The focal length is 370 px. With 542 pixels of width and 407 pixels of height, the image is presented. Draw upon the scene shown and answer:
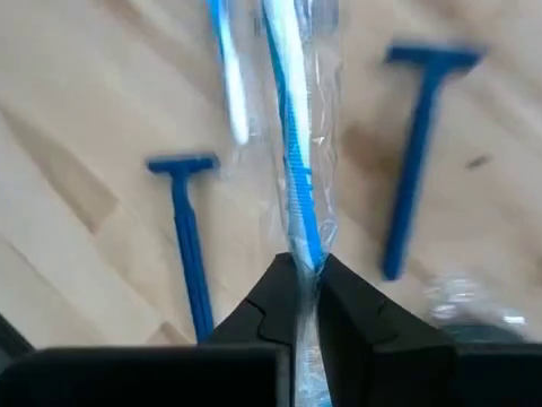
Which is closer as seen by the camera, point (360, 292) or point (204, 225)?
point (360, 292)

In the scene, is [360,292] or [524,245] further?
[524,245]

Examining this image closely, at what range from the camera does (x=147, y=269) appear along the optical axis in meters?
0.222

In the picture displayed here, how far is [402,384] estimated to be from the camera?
0.155 ft

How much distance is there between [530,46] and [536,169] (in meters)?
0.054

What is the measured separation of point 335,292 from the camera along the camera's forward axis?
0.078m

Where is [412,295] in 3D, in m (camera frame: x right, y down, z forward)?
(0.074, 0.048, 0.189)

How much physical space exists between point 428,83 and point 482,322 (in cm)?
12.2

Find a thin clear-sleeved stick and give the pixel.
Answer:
(294,147)

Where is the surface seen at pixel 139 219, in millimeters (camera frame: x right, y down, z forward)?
(-78, 10, 217)

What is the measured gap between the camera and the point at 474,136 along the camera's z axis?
170 mm

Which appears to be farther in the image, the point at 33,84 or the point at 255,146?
the point at 33,84

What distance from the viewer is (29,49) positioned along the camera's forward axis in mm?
215

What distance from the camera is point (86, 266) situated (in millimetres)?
232

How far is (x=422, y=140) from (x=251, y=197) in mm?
90

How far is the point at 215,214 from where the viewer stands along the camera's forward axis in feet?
0.676

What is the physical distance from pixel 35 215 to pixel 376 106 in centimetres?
21.7

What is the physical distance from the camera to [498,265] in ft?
0.581
